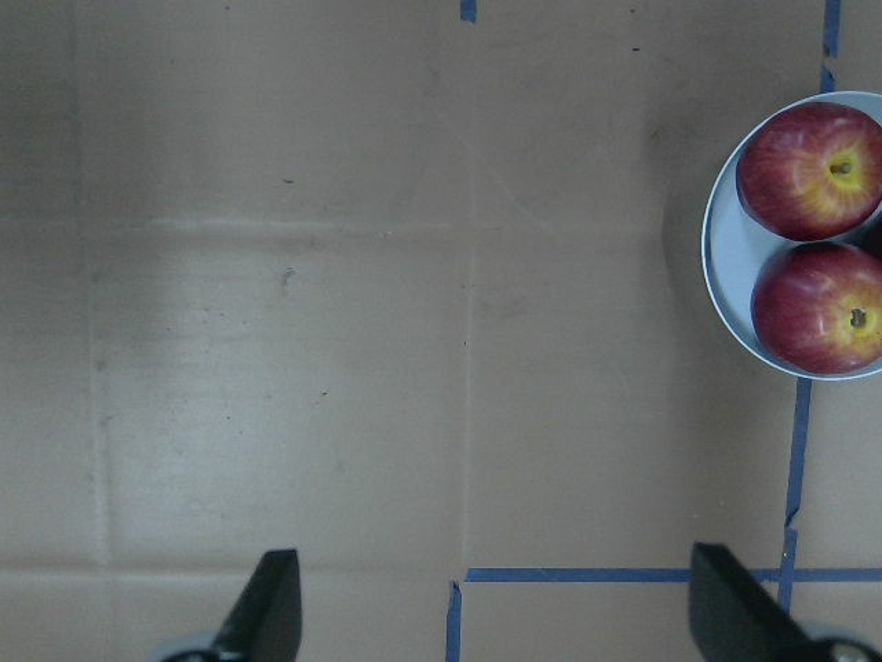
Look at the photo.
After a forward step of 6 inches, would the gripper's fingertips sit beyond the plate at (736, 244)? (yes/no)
No.
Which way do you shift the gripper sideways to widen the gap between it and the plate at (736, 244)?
Left.
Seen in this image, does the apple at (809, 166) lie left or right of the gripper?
Right.
